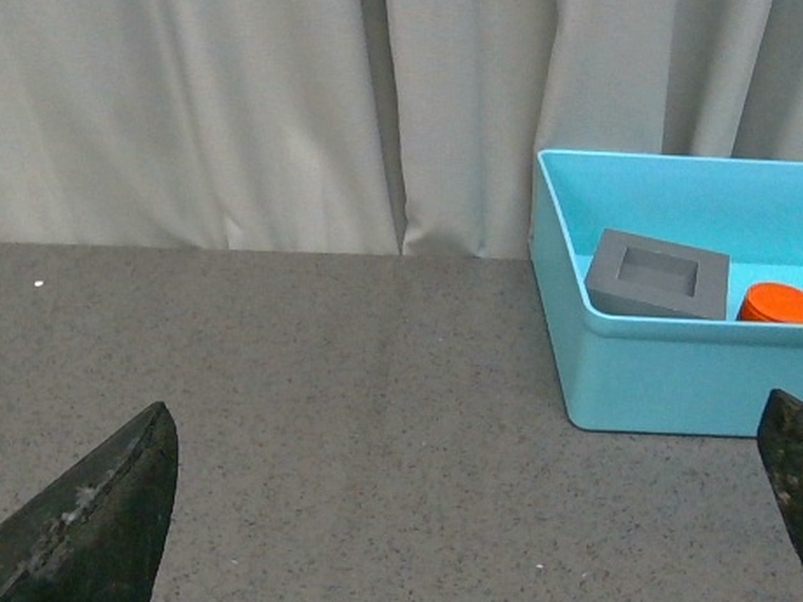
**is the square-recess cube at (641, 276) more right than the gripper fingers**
Yep.

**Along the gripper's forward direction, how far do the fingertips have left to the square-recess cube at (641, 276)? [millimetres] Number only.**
346

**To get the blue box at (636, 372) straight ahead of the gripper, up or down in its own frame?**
down

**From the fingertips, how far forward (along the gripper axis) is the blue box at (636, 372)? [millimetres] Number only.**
267

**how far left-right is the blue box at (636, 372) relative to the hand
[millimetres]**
140 to the right

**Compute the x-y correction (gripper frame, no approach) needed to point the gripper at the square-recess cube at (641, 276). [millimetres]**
163 to the right; 166 down

